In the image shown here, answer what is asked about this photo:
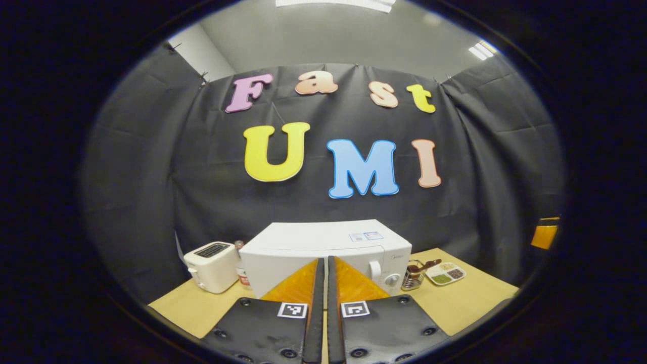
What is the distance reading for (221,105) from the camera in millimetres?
793

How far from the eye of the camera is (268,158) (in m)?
0.775

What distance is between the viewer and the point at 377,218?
2.536 ft

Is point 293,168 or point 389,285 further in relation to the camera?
point 293,168

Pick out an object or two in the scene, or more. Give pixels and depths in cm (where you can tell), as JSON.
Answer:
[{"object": "small bottle", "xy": [241, 263]}, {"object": "wooden table", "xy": [465, 303]}, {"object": "white toaster", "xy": [210, 260], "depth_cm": 40.6}, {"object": "knob", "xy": [391, 279], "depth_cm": 34.5}, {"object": "white microwave oven", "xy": [323, 245], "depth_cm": 39.6}]

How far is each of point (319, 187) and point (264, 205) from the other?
0.292m

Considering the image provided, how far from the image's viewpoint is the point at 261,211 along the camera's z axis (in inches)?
29.45

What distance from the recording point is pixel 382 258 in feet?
1.117

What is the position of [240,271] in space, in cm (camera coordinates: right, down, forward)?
(-31.0, 36.9, 46.3)

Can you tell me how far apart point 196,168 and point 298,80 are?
890mm

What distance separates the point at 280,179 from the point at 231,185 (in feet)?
0.874

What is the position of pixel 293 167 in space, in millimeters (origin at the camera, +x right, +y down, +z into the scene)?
(-148, -98, 773)

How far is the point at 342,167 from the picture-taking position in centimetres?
79.3

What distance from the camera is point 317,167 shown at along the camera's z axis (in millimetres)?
790

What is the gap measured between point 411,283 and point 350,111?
98.9 centimetres

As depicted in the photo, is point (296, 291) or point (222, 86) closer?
point (296, 291)

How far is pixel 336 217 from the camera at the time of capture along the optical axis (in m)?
0.774
